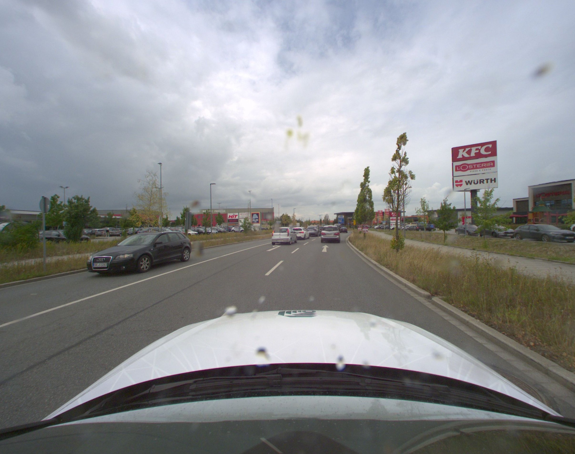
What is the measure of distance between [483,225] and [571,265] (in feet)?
41.7

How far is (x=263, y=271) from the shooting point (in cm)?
786

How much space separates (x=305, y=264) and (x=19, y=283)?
8893mm

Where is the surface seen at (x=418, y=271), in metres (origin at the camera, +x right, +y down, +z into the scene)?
(3.37, 1.13, 5.86)

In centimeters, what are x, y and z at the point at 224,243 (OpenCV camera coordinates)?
(-596, 151, 2200)

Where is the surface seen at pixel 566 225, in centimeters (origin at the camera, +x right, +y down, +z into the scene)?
(1341, -5, 1071)

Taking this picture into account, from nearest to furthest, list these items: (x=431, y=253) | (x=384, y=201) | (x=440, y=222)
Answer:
(x=431, y=253)
(x=384, y=201)
(x=440, y=222)

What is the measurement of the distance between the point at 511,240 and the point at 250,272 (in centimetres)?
2574

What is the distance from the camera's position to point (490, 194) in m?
17.7

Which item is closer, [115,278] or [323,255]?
[115,278]

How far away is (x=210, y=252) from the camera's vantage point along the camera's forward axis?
14874 millimetres

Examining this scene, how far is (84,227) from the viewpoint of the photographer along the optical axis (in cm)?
2251

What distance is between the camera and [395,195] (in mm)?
10466

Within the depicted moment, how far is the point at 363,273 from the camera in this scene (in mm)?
7441

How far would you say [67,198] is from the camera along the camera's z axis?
2163cm

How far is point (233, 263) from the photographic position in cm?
944

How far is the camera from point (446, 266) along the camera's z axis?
263 inches

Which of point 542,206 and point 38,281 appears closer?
point 38,281

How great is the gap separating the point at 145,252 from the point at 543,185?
73.6 metres

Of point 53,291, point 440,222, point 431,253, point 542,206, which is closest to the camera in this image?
point 53,291

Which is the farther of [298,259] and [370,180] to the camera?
[370,180]

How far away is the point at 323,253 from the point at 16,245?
55.6 feet

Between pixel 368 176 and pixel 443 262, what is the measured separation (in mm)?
17473
